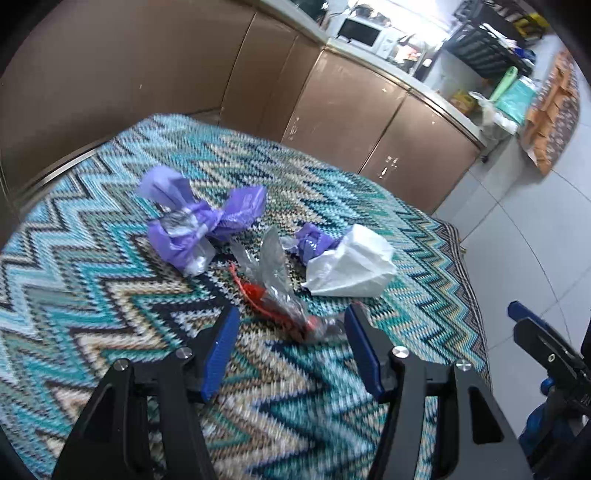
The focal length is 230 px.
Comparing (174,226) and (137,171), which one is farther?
(137,171)

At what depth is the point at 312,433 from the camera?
108mm

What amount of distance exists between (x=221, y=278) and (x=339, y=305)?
98 mm

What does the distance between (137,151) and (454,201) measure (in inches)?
46.58

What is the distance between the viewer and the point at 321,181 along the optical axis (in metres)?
0.308

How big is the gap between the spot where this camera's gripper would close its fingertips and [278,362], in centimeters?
4.1

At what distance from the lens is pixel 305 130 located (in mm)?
1056

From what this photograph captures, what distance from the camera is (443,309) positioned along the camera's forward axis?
236 millimetres

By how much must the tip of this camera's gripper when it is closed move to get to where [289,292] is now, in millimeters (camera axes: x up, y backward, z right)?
(7, -10, -2)

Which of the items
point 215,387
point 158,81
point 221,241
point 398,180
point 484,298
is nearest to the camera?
point 215,387

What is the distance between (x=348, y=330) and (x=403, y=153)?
1092 millimetres

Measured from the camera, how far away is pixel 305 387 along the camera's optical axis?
0.129 m

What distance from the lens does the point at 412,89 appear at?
0.729 meters

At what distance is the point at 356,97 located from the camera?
0.860 metres

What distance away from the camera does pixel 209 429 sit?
0.090 meters

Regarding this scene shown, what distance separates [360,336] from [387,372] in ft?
0.077

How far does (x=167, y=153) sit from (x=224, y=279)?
0.608 feet

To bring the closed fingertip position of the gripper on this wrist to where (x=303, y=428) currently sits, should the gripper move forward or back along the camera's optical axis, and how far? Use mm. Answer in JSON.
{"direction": "back", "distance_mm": 22}

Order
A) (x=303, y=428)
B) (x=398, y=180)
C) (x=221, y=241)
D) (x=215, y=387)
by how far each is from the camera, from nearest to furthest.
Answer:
(x=215, y=387) < (x=303, y=428) < (x=221, y=241) < (x=398, y=180)

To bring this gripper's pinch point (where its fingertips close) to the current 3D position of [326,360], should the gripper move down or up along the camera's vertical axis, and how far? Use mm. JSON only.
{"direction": "down", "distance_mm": 45}

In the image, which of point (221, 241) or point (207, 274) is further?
point (221, 241)

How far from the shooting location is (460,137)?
75.0cm

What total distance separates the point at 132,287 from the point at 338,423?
0.546 ft

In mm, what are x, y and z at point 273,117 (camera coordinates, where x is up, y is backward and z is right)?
(567, -867, -81)

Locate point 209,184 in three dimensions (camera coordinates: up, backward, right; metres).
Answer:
(0.067, -0.221, -0.087)

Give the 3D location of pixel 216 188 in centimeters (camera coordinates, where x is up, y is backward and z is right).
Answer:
(6.1, -22.0, -7.9)

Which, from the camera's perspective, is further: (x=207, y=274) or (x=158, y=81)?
(x=158, y=81)
